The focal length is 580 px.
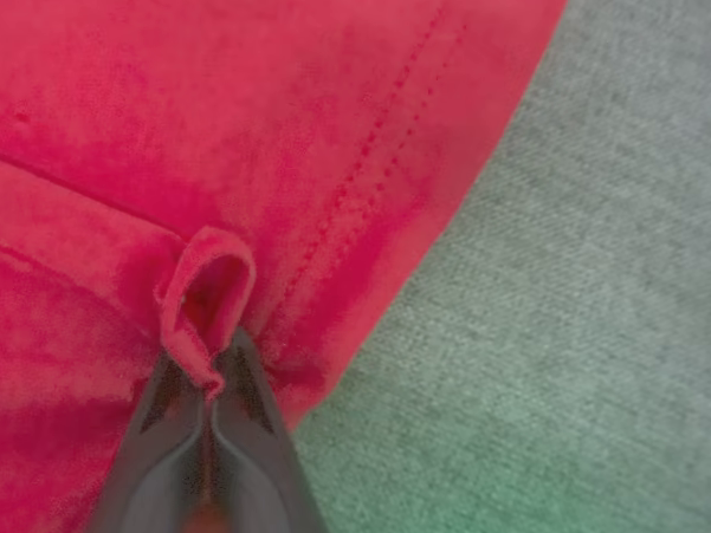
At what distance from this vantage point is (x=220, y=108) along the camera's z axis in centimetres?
9.3

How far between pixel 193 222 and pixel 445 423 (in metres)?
0.050

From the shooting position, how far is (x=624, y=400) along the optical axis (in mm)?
105

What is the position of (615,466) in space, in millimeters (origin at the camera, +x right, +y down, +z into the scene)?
(39, 31, 103)

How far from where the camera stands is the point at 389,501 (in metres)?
0.094

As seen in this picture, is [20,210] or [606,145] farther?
[606,145]

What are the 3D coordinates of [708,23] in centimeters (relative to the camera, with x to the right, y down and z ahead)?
(6.5, -4.6, 12.6)

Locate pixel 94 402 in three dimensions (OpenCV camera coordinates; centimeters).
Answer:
(-3.8, 2.1, 8.1)

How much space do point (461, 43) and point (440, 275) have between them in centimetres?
3.9

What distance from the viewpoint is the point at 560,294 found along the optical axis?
0.346 ft

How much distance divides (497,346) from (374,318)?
0.066ft

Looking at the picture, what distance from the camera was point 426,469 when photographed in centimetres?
9.6

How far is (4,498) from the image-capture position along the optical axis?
3.03 inches

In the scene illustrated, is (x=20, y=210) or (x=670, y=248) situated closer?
(x=20, y=210)

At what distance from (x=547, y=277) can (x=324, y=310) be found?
3.7 cm

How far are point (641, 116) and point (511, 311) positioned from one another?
0.044 m

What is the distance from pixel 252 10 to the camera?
9.6cm

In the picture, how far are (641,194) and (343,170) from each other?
5.2cm

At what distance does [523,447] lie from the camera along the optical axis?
0.326 ft

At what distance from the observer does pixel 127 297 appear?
0.084 meters
